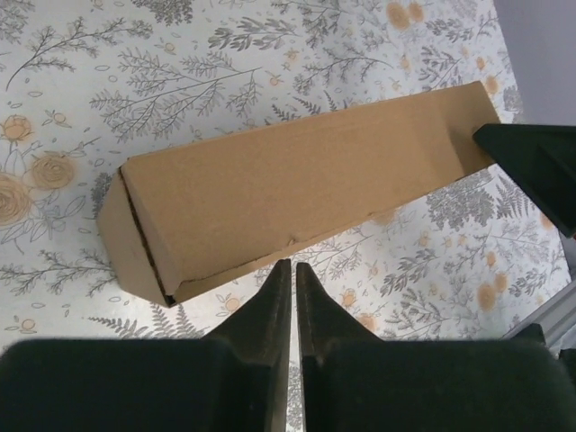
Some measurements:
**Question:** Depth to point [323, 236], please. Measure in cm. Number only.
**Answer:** 18.2

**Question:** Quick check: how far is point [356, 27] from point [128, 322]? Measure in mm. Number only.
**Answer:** 417

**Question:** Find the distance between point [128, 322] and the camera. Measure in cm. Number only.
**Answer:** 31.5

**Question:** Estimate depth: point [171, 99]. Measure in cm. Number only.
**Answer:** 35.5

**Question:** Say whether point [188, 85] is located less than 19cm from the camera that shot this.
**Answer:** no

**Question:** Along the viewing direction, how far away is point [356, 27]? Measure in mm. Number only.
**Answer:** 476

